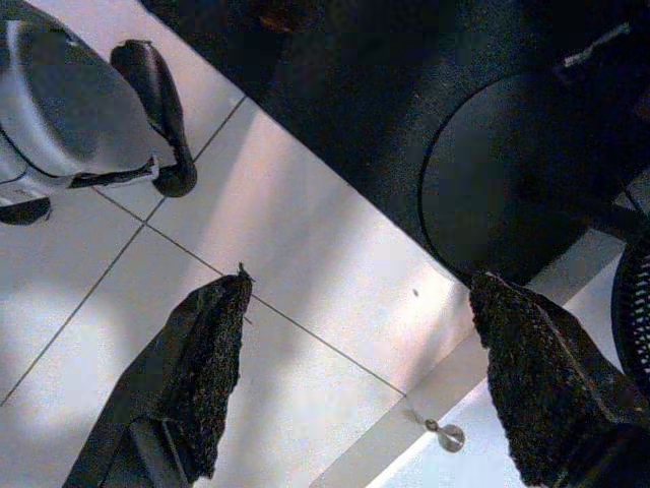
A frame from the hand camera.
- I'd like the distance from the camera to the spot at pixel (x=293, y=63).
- 58.4 centimetres
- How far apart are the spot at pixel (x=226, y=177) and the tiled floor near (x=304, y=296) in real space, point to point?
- 23.7 centimetres
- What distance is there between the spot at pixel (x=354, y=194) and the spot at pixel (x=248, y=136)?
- 18.9 centimetres
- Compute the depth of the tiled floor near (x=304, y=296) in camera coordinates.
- 70.6 centimetres
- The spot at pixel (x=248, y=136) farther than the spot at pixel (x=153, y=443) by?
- 54.3 centimetres
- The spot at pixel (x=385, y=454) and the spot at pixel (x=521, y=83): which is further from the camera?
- The spot at pixel (x=385, y=454)
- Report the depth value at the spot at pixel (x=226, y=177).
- 62.2 centimetres
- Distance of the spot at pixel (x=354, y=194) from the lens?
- 66.7 centimetres
